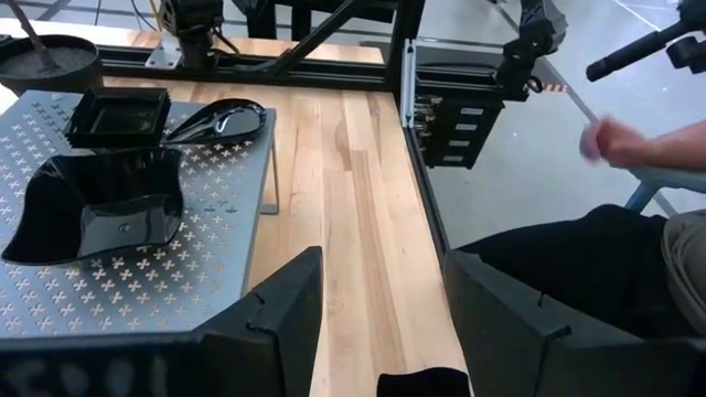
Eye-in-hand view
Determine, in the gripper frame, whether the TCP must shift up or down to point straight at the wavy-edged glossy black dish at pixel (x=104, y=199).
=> Down
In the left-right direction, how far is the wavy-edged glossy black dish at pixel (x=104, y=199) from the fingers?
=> 19.1 centimetres left
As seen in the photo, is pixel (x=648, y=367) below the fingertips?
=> Yes
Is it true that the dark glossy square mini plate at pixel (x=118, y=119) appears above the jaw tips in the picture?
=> Yes
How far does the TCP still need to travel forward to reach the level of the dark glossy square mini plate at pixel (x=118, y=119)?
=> Around 19.0 centimetres
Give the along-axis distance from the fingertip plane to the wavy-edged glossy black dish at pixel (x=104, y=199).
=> Around 14.2 centimetres
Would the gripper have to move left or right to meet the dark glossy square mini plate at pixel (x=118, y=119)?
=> Left
